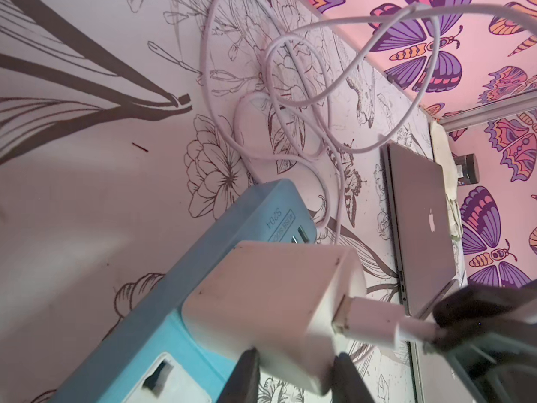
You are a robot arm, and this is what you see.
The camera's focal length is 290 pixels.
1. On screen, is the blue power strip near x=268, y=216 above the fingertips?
Yes.
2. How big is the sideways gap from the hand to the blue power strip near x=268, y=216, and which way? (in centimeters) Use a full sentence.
Compared with the fingertips, the blue power strip near x=268, y=216 sits off to the side by 1.5 cm to the left.
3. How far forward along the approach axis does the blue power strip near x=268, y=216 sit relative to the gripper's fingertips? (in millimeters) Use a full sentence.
Along where the gripper points, the separation between its tips and the blue power strip near x=268, y=216 is 76 mm.
